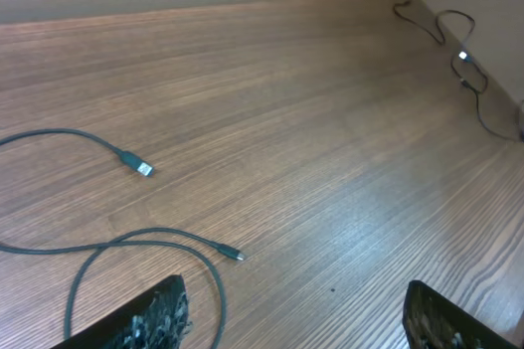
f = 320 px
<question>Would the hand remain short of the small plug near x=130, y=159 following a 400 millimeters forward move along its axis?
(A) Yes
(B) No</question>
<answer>B</answer>
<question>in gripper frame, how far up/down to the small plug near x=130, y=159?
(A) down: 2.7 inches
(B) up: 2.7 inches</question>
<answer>A</answer>
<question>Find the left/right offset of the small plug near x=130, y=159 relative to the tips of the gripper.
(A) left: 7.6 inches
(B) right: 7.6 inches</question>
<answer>A</answer>
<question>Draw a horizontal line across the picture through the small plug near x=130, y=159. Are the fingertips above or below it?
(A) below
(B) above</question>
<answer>A</answer>
